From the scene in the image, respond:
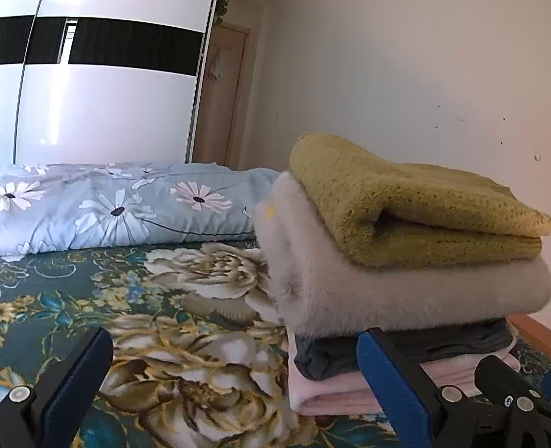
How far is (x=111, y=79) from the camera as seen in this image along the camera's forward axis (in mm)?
1354

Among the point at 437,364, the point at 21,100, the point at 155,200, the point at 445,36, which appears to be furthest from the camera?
the point at 445,36

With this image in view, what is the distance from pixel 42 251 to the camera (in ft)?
1.309

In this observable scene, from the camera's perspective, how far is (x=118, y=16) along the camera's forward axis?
1238 mm

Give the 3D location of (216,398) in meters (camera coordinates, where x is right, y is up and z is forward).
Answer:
(-0.048, -0.153, 0.232)

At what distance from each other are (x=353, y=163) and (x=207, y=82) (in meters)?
3.455

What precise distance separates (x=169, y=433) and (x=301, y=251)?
0.172 metres

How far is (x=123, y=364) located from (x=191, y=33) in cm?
185.9

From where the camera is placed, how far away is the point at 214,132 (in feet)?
11.336

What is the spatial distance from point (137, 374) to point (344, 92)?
247.8 centimetres

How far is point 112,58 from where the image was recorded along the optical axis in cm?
131.4

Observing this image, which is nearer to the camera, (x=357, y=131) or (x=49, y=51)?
(x=49, y=51)

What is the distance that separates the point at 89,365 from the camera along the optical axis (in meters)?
0.076

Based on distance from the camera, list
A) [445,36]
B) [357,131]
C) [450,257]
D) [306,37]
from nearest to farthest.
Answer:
[450,257]
[445,36]
[357,131]
[306,37]

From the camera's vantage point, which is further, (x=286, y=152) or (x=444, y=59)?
(x=286, y=152)

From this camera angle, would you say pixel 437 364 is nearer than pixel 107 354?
No

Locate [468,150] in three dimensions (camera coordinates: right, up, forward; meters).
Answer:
(1.137, 0.439, 1.482)

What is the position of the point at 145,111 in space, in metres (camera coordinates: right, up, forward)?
(-0.719, 0.658, 1.543)

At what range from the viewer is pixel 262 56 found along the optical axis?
3201 millimetres

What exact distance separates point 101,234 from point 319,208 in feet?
1.309

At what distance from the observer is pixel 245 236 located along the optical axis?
2.086ft

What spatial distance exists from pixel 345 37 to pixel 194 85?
1.430 meters

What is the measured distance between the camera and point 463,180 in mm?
279
